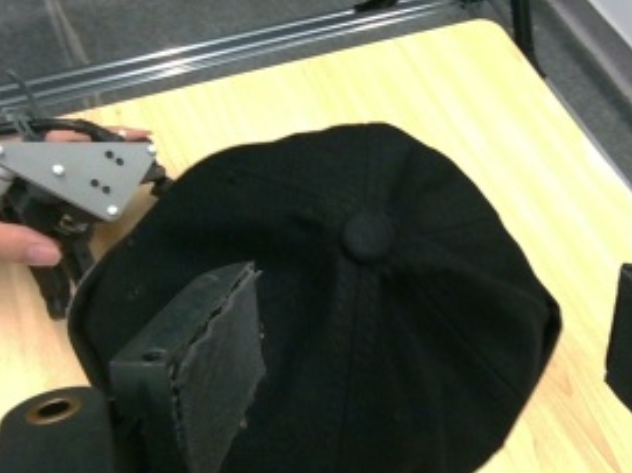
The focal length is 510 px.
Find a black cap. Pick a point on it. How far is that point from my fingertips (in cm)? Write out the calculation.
Where the fingertips would meet: pixel (431, 290), depth ≈ 11.2 cm
Black cap: pixel (411, 313), depth ≈ 16.8 cm
Forward = object depth − fingertip depth = 16.8 − 11.2 = 5.6 cm
Right of the fingertips ≈ -0.2 cm
Down from the fingertips ≈ 1.1 cm
Total distance = √(forward² + right² + down²) = √(5.6² + (-0.2)² + 1.1²) = 5.7 cm
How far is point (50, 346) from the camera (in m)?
0.368
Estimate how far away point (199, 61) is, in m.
1.310
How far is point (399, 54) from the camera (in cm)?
56.2
